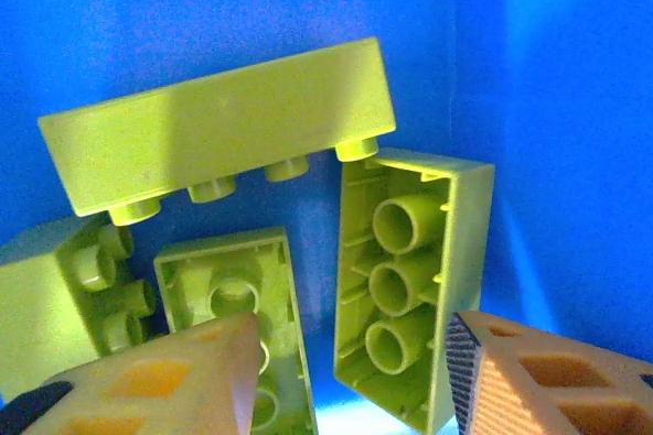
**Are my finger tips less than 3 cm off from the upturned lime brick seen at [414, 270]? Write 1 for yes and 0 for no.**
1

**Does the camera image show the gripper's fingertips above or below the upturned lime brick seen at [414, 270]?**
below

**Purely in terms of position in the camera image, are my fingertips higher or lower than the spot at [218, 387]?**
higher

